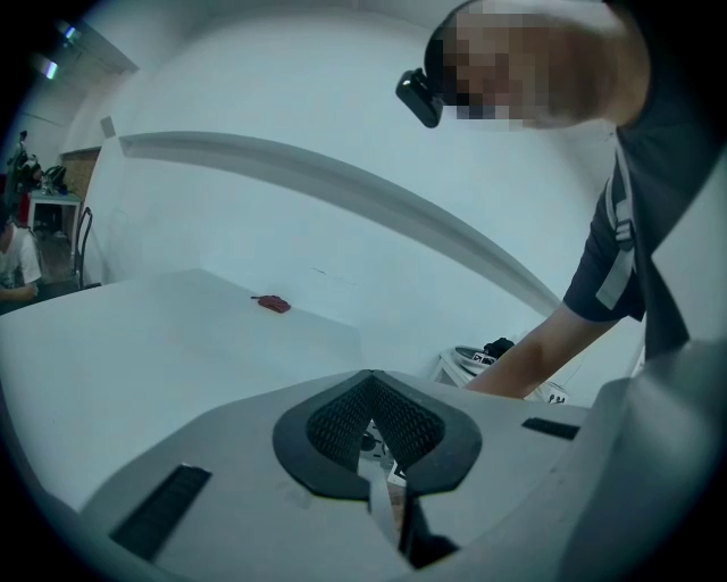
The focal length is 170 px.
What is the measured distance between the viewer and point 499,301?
85.7cm

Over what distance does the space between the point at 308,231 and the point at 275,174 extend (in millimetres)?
307

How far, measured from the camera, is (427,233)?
732 millimetres

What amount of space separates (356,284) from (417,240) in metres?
0.343

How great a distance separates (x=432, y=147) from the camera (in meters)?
0.563

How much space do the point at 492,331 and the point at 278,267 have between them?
1.247m

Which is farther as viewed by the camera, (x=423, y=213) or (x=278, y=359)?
(x=423, y=213)

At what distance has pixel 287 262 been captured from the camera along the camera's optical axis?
28.64 inches

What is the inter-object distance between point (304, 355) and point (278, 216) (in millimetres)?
586

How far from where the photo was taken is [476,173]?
23.71 inches

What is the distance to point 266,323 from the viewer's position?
57.1 cm

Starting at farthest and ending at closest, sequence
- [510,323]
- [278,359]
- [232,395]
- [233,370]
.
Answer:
[510,323] > [278,359] > [233,370] > [232,395]

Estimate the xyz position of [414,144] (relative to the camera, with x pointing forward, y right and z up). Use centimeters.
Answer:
(55.7, 19.9, 58.6)

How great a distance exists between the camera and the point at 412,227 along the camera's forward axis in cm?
72.3

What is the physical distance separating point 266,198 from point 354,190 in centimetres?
39.4

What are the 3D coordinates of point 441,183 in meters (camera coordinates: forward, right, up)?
(0.601, 0.312, 0.435)

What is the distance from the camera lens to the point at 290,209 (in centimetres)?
67.2

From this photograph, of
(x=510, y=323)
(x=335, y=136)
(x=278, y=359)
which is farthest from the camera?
(x=510, y=323)

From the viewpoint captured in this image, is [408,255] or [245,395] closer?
[245,395]

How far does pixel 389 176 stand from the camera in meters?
0.578

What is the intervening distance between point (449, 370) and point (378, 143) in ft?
3.505

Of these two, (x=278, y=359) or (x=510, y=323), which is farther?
(x=510, y=323)

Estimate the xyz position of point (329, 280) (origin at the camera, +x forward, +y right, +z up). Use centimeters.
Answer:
(76.1, -15.6, 4.4)
